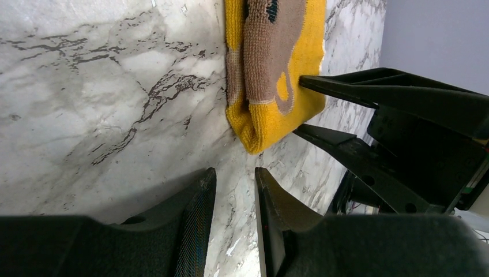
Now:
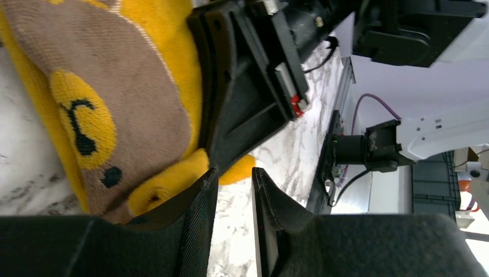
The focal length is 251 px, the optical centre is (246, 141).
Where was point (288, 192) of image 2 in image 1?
[314, 201]
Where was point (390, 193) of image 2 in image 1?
hidden
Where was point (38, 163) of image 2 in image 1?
[199, 31]
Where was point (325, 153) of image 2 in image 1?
[344, 184]
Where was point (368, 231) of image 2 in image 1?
on the gripper
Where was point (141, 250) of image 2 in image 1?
on the gripper
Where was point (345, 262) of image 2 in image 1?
on the gripper
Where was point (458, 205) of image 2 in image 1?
out of view
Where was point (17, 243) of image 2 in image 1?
on the gripper
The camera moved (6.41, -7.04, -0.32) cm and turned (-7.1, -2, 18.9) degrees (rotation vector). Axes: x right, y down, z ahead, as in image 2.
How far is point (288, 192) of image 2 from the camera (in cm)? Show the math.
Match in image 1: (314, 201)
Lens distortion: small
With the camera's turn undone = (314, 201) rotated by (7.1, 2, -18.9) degrees = (333, 144)
Shift in y = 144 - 192 = -48 px
Pixels from centre = 144 - 141 = 3 px
Depth = (focal length * move down - pixels from centre * move ahead) / shift = (251 * (-7.04) - 3 * (-0.32)) / (-48) = (-1767.04 - (-0.96)) / (-48) = -1766.08 / (-48) = 36.8 cm
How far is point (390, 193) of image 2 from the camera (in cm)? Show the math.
Match in image 1: hidden, so can't triangulate
Depth ≈ 244.8 cm
